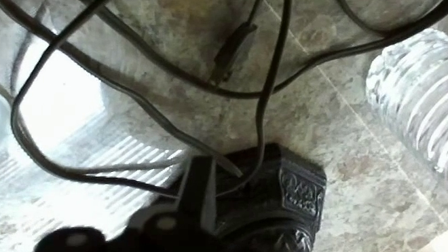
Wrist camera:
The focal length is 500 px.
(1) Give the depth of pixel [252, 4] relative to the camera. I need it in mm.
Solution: 246 millimeters.
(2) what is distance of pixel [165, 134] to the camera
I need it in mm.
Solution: It's roughly 283 millimeters from the lens.
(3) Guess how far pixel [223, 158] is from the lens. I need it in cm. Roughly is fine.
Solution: About 29 centimeters from the camera.
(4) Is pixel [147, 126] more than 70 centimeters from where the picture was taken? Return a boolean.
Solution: false
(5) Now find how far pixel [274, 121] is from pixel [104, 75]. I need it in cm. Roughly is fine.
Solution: Somewhere around 11 centimeters.
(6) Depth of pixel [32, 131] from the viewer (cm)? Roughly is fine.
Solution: Pixel [32, 131] sits about 25 centimeters away.
